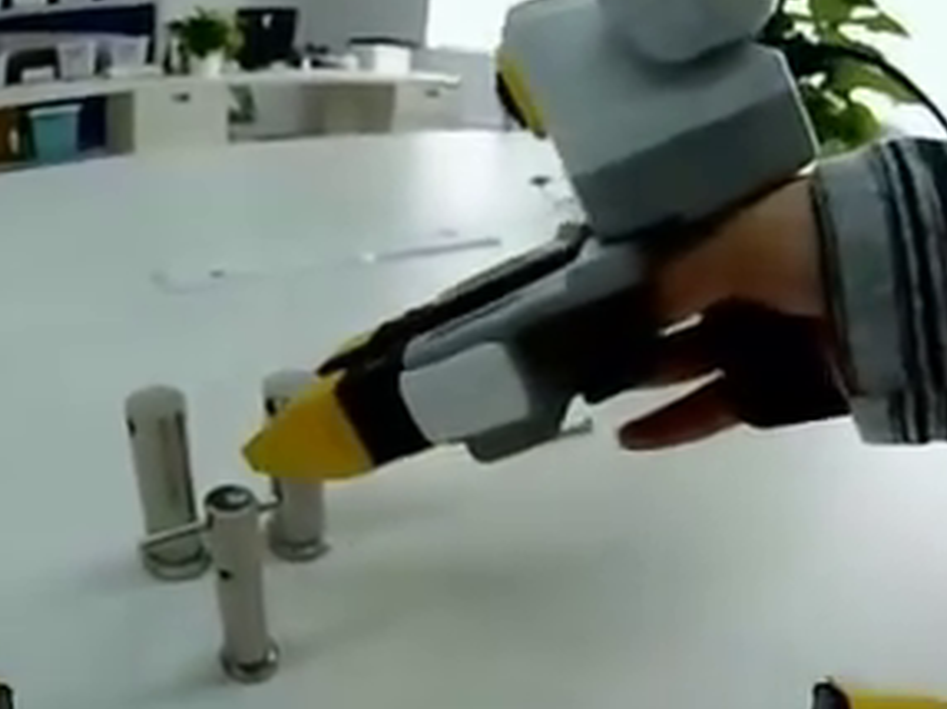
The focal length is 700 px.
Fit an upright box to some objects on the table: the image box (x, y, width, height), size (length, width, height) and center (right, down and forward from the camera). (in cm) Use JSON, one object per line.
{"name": "silver metal cylinder", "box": [205, 484, 73, 198], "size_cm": [1.5, 1.0, 6.2], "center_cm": [-6.2, 6.5, 17.3]}

